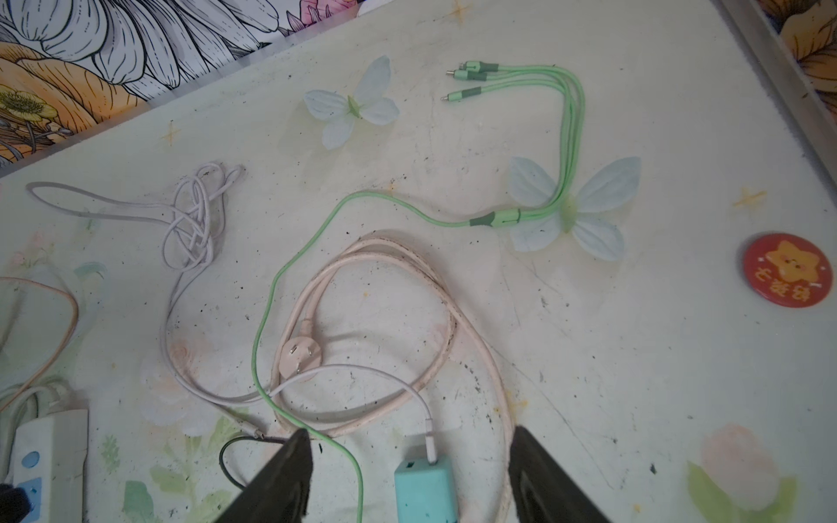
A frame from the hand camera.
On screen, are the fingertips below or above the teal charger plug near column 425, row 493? The fingertips appear above the teal charger plug near column 425, row 493 in the photo.
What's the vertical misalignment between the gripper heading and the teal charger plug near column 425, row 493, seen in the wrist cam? The teal charger plug near column 425, row 493 is 5.1 in down.
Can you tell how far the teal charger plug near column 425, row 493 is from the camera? Estimated at 8.0 in.
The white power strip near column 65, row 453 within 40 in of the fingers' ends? Yes
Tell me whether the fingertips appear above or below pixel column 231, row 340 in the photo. The fingertips appear below pixel column 231, row 340 in the photo.
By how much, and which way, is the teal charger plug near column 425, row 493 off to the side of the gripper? From here, 0.5 in to the right.
